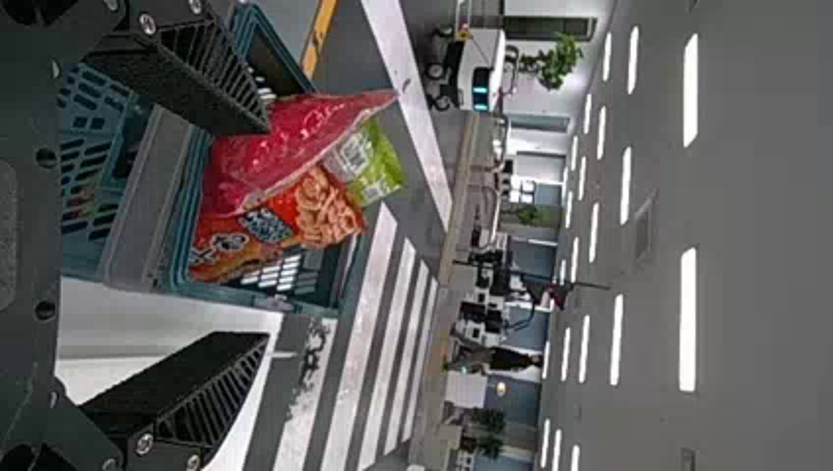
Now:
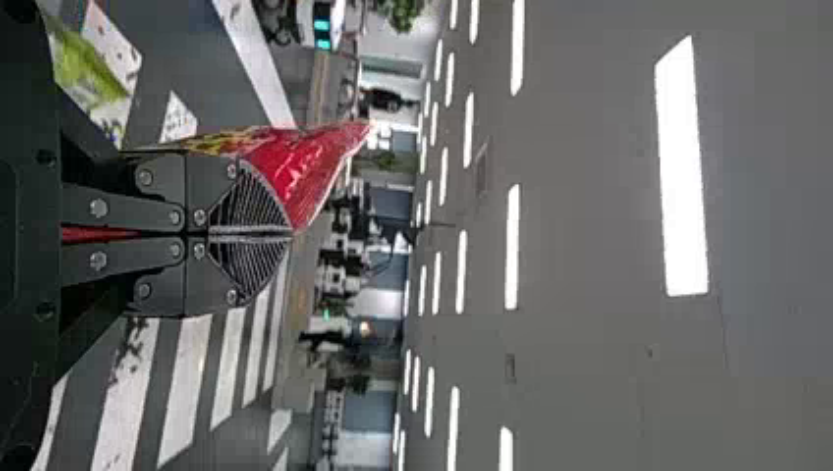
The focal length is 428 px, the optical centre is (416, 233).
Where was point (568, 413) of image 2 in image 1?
out of view
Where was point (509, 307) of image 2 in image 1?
[685, 388]
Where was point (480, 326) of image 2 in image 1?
[643, 405]
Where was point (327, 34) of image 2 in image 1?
[485, 97]
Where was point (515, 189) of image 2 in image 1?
[691, 253]
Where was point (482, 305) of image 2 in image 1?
[643, 380]
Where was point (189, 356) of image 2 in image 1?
[346, 400]
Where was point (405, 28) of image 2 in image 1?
[555, 85]
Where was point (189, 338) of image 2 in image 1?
[347, 384]
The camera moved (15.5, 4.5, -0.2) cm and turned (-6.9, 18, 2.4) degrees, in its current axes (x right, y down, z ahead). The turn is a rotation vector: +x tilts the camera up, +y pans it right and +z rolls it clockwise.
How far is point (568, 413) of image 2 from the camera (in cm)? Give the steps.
Same point in image 1: out of view, so can't triangulate
Depth by eye ≈ 293.3 cm
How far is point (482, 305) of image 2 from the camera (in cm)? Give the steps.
Same point in image 1: (643, 380)
Lens distortion: small
Without the rotation = (643, 380) rotated by (6.9, -18, -2.4) degrees = (491, 307)
Shift in x = 491 - 482 = 9 px, too small to triangulate
Depth by eye ≈ 544.2 cm
